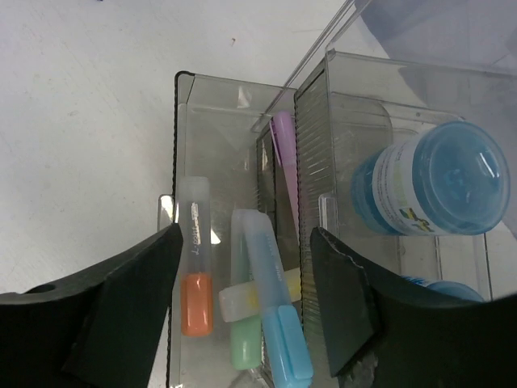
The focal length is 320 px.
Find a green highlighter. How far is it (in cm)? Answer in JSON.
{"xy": [243, 343], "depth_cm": 22.8}
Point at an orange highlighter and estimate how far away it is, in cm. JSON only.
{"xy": [195, 276], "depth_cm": 22.7}
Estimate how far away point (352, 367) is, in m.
0.084
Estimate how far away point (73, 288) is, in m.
0.075
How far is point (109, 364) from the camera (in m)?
0.080
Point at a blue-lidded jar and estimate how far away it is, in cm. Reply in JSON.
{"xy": [440, 190], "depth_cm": 16.7}
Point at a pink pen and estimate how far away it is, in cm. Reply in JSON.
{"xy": [284, 145], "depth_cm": 26.0}
